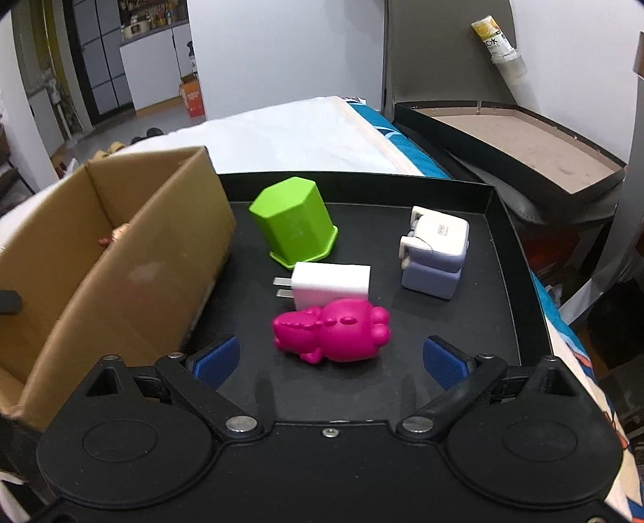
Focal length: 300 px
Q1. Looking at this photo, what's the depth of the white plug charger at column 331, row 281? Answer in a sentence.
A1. It's about 0.172 metres away.

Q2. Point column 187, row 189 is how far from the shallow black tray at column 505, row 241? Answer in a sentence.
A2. That's roughly 0.232 metres.

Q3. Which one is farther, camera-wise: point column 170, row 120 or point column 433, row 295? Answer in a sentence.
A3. Point column 170, row 120 is further away.

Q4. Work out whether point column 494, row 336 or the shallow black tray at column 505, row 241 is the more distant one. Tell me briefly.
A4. the shallow black tray at column 505, row 241

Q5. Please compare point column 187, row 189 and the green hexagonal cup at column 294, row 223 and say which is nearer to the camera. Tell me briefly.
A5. Closer: point column 187, row 189

